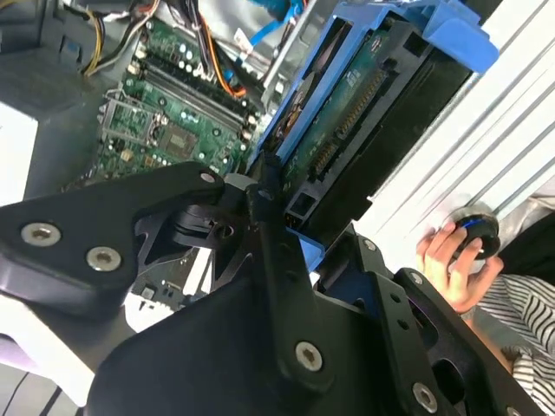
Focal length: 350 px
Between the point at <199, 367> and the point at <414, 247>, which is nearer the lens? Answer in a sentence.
Of the point at <414, 247> and the point at <199, 367>, the one in front from the camera's view is the point at <199, 367>.

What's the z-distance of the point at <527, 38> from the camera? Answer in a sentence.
In this image, the depth of the point at <527, 38> is roughly 14.7in.

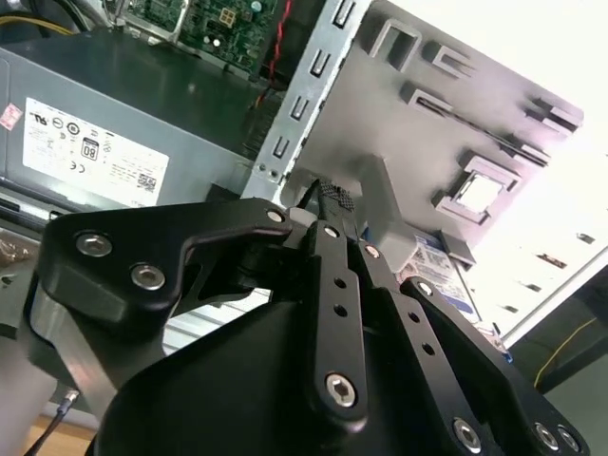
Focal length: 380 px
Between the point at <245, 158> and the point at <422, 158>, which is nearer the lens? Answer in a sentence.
Of the point at <422, 158> and the point at <245, 158>, the one in front from the camera's view is the point at <245, 158>.

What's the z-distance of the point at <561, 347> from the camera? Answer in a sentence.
In this image, the depth of the point at <561, 347> is roughly 65.1in.

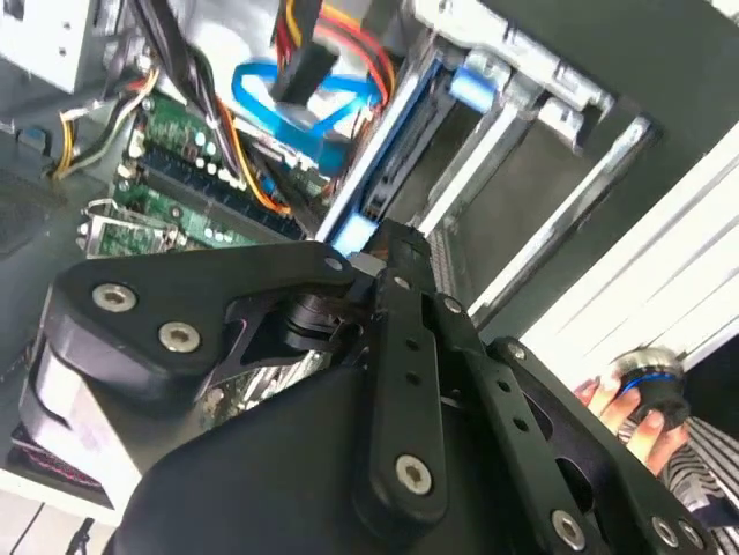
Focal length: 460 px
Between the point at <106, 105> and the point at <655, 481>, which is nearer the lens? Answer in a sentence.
Of the point at <655, 481> and the point at <106, 105>, the one in front from the camera's view is the point at <655, 481>.

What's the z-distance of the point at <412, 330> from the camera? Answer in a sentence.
In this image, the depth of the point at <412, 330> is roughly 4.0in.

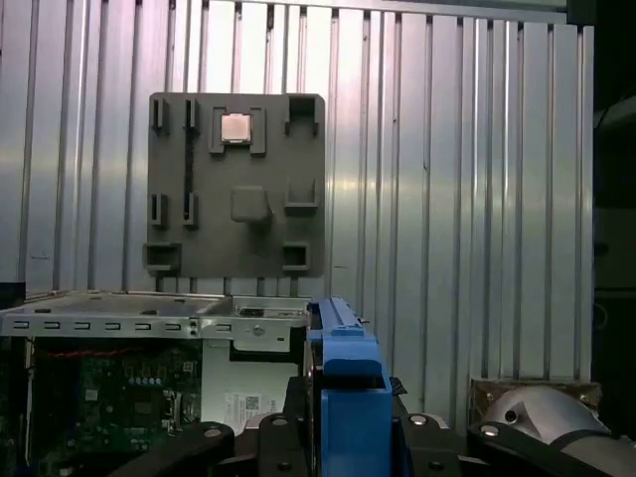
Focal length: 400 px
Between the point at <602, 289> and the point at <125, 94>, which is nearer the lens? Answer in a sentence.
Of the point at <125, 94> and the point at <602, 289>, the one in front from the camera's view is the point at <125, 94>.

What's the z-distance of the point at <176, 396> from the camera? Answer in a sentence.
In this image, the depth of the point at <176, 396> is roughly 17.4in.

